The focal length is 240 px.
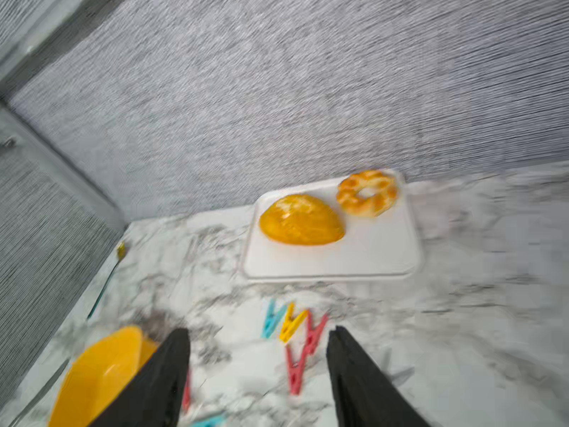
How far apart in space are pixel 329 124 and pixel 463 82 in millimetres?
190

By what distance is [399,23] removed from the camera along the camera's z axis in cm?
33.1

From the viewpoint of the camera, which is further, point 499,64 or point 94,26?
point 94,26

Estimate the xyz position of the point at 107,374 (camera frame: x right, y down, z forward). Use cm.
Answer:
(-33.8, 28.6, 42.6)

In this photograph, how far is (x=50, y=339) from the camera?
61.3cm

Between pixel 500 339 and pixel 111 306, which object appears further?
pixel 111 306

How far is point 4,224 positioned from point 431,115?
97.3cm

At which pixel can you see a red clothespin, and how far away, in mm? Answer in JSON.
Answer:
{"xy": [294, 366], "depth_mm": 338}

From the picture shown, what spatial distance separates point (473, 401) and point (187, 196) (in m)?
0.644

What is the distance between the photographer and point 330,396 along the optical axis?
0.306 metres

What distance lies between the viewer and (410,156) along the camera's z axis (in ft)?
1.469

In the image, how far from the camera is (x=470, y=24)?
32.2cm

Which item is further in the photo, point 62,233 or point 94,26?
point 62,233

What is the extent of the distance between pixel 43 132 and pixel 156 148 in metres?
0.360

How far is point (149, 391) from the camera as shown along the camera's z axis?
0.203 feet

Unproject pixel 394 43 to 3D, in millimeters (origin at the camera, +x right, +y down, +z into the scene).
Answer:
(151, -221, 348)

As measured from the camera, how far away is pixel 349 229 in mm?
444

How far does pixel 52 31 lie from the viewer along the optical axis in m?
0.384
